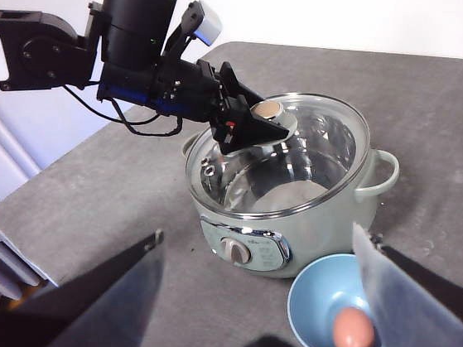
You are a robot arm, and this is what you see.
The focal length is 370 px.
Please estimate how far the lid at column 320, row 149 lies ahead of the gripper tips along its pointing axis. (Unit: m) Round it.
I'd say 0.39 meters.
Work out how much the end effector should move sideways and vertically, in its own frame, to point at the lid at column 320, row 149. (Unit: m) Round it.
It's 0.08 meters right and 0.10 meters down in the gripper's frame.
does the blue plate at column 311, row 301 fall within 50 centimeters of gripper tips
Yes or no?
Yes.
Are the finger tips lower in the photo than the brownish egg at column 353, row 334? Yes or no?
No.
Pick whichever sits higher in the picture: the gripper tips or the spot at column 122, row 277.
The gripper tips are higher in the picture.
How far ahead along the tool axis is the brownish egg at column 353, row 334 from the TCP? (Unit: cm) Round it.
Roughly 18 centimeters.
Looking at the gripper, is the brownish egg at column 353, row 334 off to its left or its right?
Right.
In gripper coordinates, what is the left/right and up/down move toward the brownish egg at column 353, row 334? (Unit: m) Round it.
You'd move 0.09 meters right and 0.22 meters down.
